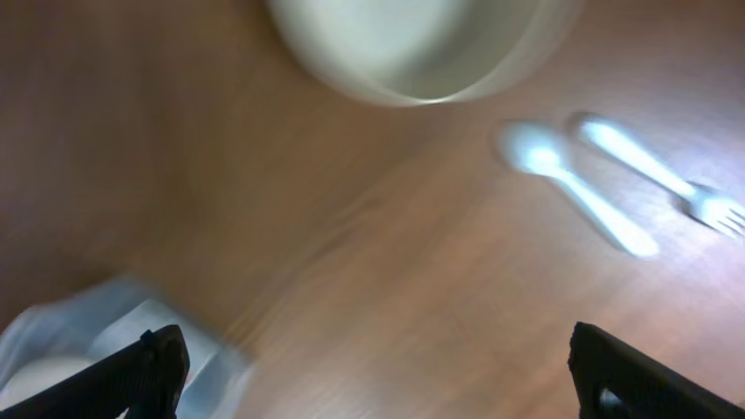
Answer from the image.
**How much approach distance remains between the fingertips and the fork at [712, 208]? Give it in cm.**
19.5 centimeters

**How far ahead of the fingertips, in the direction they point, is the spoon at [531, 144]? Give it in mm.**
218 millimeters

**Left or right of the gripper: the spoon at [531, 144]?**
right

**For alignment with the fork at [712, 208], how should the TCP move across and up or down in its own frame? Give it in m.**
0.266 meters right / 0.050 meters down

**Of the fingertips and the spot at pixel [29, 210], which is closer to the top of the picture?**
the spot at pixel [29, 210]

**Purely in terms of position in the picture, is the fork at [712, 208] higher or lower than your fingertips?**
higher

